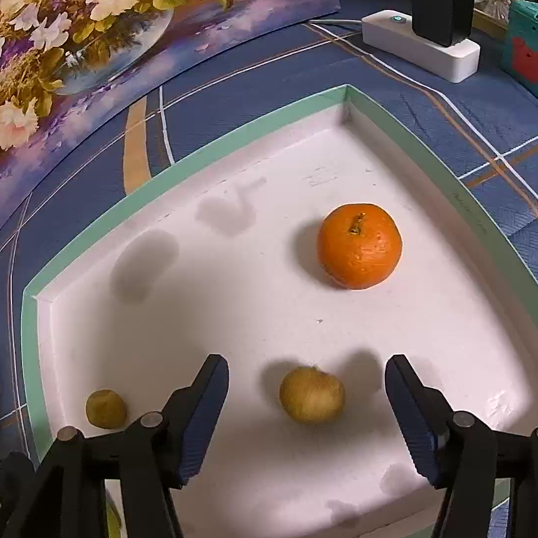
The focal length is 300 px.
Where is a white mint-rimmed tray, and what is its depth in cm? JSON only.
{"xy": [479, 220], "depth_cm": 12.5}
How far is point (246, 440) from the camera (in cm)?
13.2
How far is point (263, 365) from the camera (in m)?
0.14
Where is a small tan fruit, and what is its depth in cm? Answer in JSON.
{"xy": [312, 395], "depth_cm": 11.5}
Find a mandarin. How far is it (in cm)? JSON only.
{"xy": [359, 245], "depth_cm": 12.3}
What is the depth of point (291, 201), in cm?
17.6
